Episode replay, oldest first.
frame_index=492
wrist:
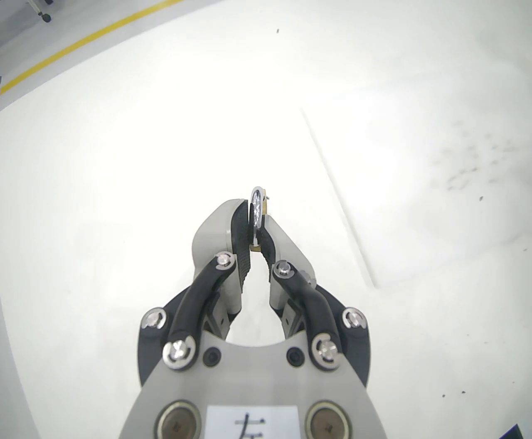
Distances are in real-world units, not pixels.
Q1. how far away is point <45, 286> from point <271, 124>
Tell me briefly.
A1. About 29.2 cm.

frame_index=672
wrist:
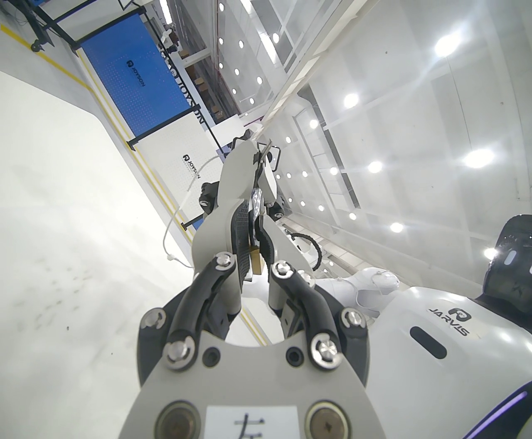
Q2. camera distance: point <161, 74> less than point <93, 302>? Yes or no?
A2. No

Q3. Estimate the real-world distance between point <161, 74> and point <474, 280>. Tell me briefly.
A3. About 663.4 cm apart.

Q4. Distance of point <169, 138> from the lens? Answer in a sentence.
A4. I'd estimate 295.4 cm.

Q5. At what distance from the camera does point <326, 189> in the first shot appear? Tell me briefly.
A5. 19.5 cm from the camera.

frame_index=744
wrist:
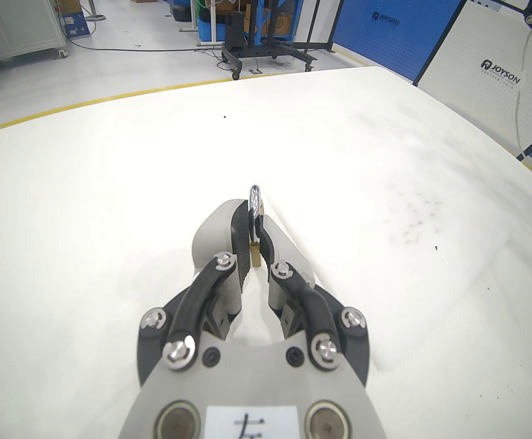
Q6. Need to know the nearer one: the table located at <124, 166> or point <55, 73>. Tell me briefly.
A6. Looks like the table located at <124, 166>.

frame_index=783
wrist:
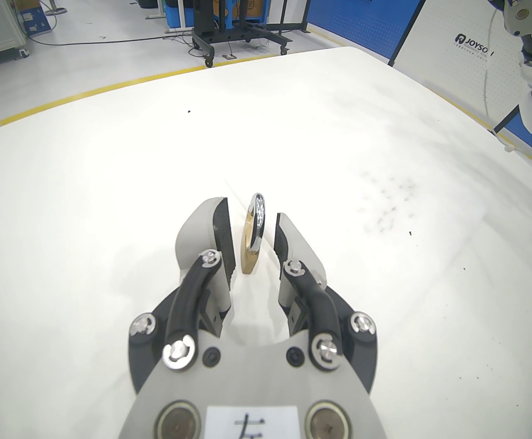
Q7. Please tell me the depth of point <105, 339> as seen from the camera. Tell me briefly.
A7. Estimated at 12.2 cm.

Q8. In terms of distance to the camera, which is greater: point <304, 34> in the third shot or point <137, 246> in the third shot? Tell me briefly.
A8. Probably point <304, 34> in the third shot.

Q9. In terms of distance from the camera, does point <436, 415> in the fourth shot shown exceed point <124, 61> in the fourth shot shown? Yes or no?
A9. No

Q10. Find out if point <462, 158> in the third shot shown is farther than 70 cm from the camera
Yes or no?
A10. No

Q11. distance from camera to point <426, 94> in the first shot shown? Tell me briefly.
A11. About 20.9 cm.

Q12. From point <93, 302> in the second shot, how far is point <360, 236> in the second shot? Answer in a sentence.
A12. It comes to 648.2 cm.

